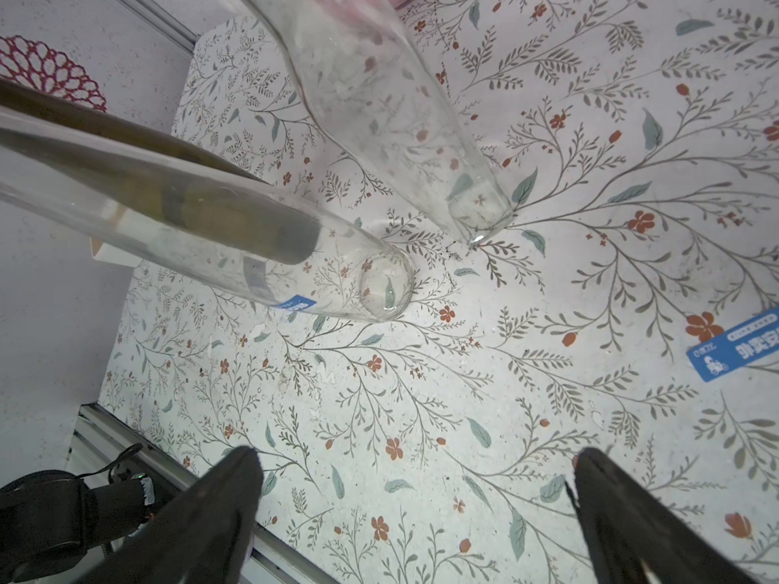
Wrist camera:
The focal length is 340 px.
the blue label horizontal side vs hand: right
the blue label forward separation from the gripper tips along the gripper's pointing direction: 106 mm
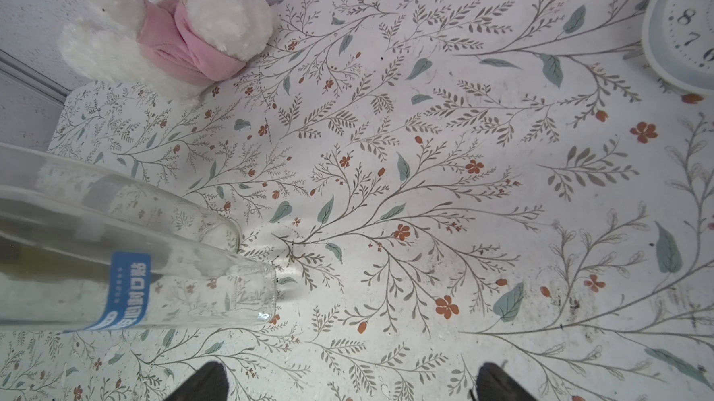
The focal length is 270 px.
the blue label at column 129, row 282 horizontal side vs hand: left
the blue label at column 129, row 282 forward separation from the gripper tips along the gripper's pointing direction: 71 mm
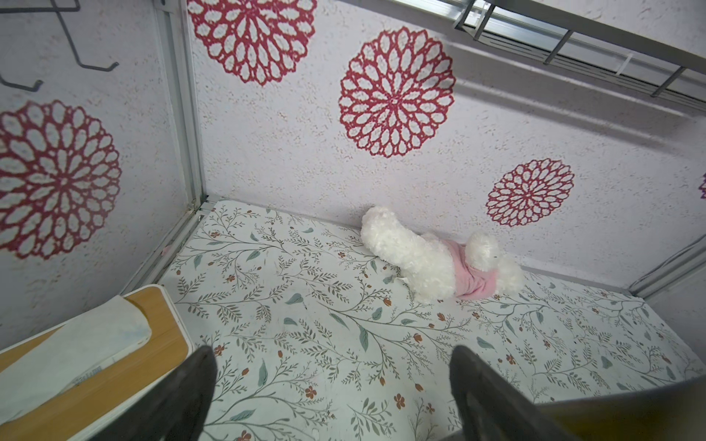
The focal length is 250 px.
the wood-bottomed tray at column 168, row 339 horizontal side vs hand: left
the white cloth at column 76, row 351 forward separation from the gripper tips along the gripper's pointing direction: 101 mm
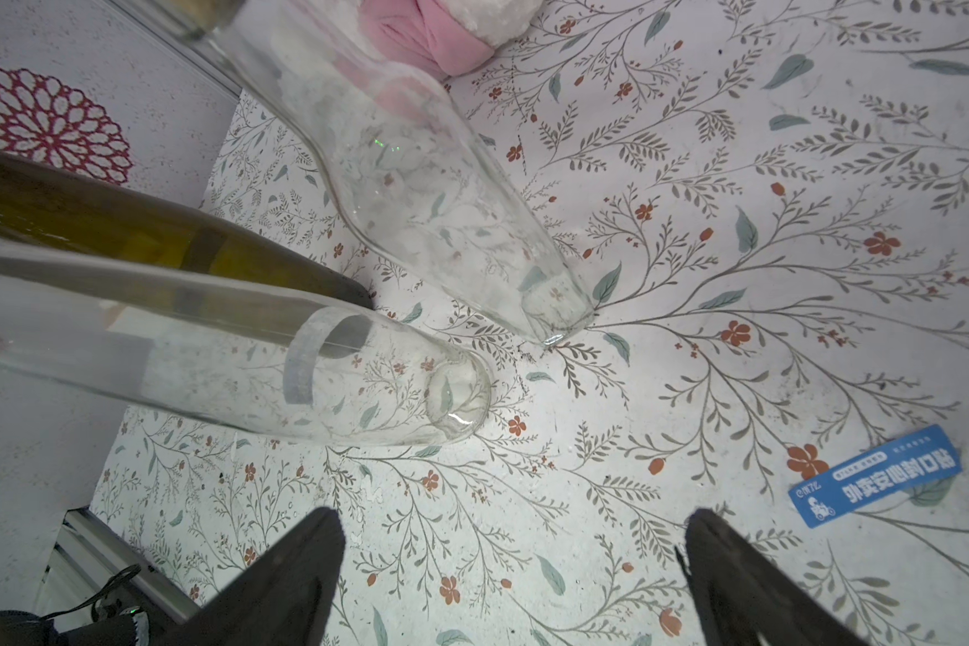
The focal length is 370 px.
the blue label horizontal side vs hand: right
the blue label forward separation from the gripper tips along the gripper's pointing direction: 81 mm
